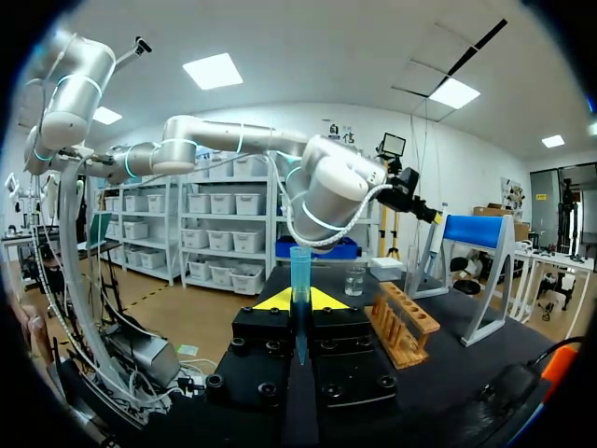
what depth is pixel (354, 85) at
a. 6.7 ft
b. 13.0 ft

a. 6.7 ft

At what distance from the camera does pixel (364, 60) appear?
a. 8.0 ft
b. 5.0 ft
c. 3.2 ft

b. 5.0 ft

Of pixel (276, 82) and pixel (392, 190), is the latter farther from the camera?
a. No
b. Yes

a. No

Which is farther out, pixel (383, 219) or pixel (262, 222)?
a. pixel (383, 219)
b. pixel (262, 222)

b. pixel (262, 222)

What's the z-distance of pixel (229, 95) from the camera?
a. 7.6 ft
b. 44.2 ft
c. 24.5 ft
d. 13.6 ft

a. 7.6 ft

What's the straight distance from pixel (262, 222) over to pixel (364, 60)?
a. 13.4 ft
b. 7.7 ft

b. 7.7 ft

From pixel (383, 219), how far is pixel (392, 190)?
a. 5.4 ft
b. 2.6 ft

a. 5.4 ft

